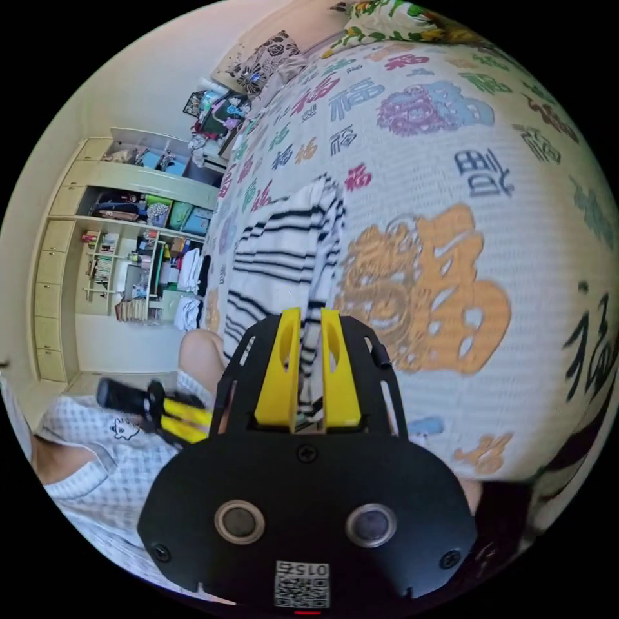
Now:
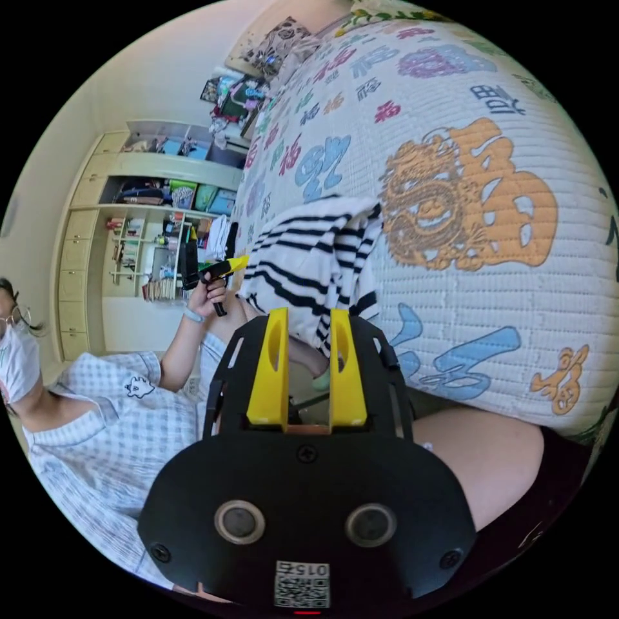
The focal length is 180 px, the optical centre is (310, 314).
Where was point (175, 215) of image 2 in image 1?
[149, 232]
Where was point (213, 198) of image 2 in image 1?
[187, 217]
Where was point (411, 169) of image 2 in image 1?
[370, 263]
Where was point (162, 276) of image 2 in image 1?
[135, 295]
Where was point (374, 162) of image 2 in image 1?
[338, 243]
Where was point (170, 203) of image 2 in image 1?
[145, 219]
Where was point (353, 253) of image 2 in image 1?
moved
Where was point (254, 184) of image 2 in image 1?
[226, 220]
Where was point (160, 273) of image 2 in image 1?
[132, 292]
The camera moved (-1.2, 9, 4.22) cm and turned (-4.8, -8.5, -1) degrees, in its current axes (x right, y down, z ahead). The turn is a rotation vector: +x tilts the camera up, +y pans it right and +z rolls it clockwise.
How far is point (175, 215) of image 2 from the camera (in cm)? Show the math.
Same point in image 1: (149, 232)
Lens distortion: too large to triangulate
Depth by eye ≈ 193.2 cm
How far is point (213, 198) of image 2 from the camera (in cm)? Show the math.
Same point in image 1: (187, 217)
Lens distortion: too large to triangulate
Depth by eye ≈ 220.3 cm
